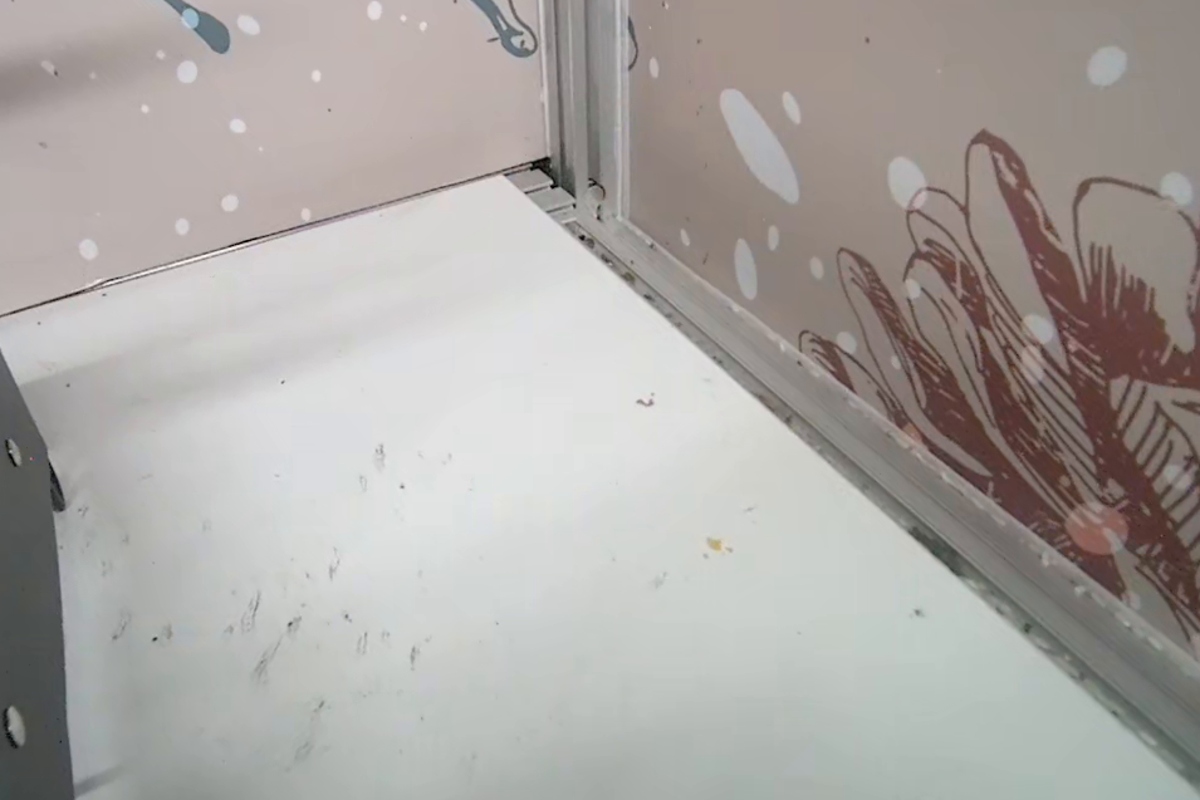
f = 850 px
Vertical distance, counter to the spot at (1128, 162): 3 inches
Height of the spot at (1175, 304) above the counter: 2 inches
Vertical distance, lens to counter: 8 inches
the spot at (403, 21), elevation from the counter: 3 inches
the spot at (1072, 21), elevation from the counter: 5 inches
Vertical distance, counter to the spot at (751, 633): 0 inches
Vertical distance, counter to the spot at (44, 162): 2 inches
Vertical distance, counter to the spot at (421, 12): 3 inches
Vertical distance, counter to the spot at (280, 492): 0 inches
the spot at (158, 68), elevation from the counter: 3 inches
